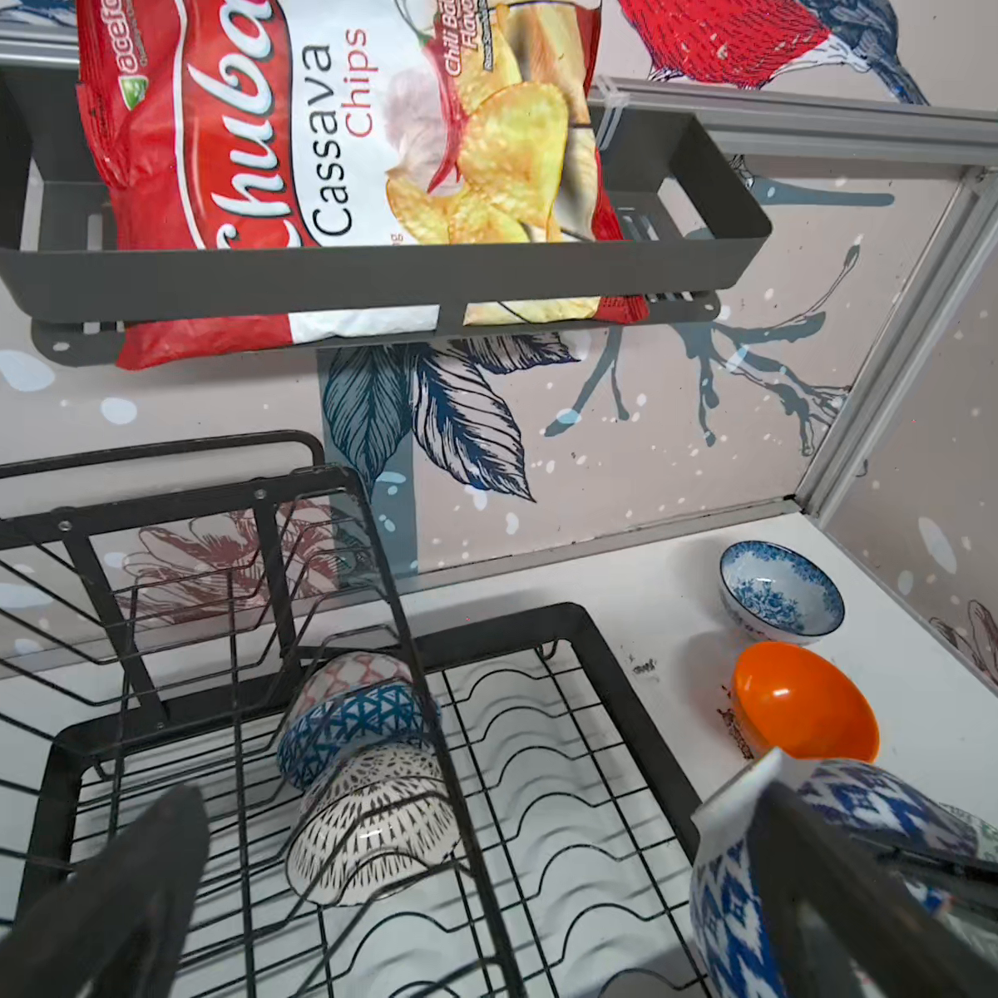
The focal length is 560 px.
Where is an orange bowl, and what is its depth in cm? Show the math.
Location: (801, 704)
Opposite edges: (732, 697), (868, 704)
Span in pixels = √((868 - 732)² + (704 - 697)²) = 136 px
Actual span ≈ 11.0 cm
Distance = focal length · actual span / span in pixels = 560 · 11.0 / 136 = 45.3 cm
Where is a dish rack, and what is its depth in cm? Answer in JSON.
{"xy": [157, 708], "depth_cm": 39.8}
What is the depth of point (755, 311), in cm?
58.9
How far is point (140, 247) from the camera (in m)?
0.257
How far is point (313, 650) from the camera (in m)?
0.417
